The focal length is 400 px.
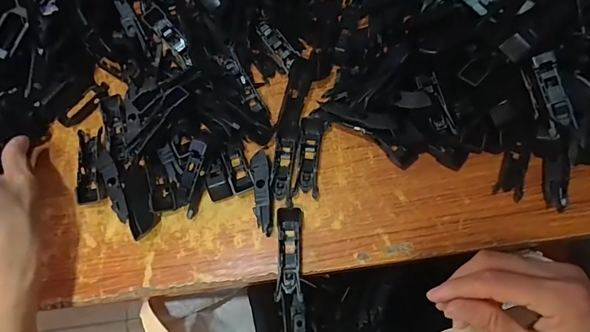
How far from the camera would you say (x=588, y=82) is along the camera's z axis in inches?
11.32

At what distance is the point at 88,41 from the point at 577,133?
0.400 meters

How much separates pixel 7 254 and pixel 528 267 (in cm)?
32.5

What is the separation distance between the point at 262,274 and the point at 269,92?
0.519ft

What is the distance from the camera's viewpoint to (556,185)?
30.3 cm

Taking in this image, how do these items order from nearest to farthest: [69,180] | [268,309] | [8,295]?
[8,295] → [69,180] → [268,309]

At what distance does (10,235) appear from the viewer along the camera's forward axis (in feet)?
0.858

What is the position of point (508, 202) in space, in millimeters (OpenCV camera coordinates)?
(168, 28, 314)

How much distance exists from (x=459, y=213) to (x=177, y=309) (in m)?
0.255

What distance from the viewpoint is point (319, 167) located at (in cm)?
33.4

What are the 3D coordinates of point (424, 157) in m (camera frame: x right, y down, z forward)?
(0.107, -0.007, 0.330)

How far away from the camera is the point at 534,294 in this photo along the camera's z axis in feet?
0.721

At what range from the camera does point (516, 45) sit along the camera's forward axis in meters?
0.280

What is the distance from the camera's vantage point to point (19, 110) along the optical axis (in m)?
0.332

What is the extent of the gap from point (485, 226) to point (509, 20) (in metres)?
0.157

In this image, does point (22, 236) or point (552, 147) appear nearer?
point (22, 236)

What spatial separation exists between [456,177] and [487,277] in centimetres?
10.4

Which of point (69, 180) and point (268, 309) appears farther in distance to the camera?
point (268, 309)

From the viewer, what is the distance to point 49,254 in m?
0.317

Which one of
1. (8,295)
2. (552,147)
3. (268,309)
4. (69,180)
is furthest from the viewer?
(268,309)

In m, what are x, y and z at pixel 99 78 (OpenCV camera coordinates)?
(-0.181, -0.081, 0.368)

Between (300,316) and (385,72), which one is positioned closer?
(385,72)

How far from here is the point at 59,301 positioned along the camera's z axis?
30.5 cm
